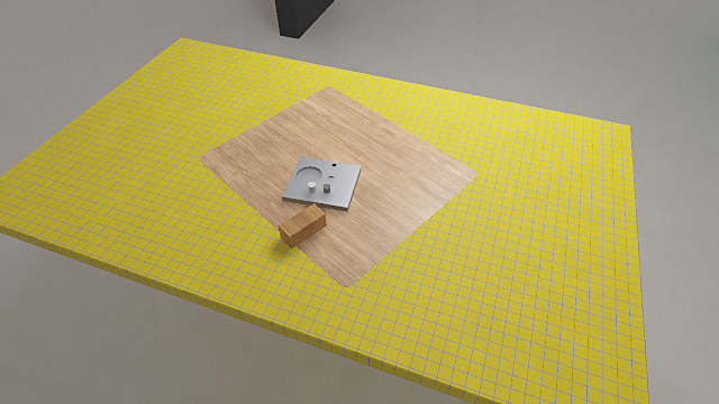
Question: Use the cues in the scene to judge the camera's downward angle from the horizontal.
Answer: Approximately 48°.

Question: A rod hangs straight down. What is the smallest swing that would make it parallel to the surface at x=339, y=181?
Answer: Approximately 89°.

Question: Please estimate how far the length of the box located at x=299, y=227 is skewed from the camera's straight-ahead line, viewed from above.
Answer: Approximately 49°.

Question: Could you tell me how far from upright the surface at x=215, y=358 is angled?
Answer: Approximately 90°.

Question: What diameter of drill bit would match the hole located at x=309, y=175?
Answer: Approximately 1.8 inches.

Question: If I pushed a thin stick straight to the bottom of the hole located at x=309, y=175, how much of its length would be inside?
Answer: Approximately 0.2 inches.

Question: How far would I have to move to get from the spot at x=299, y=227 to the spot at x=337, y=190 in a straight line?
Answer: Approximately 4.5 inches.

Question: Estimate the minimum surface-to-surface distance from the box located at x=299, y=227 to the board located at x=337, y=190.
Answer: Approximately 0.8 inches.

